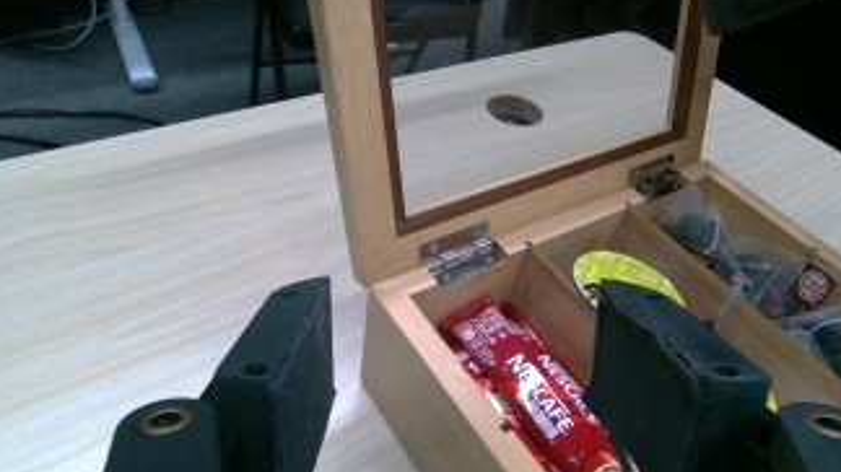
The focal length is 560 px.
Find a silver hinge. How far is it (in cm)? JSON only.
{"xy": [465, 250], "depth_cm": 25.5}
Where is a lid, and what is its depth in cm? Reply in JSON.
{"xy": [491, 138], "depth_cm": 25.2}
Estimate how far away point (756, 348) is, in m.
0.254
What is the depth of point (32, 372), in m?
0.271
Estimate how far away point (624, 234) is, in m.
0.294
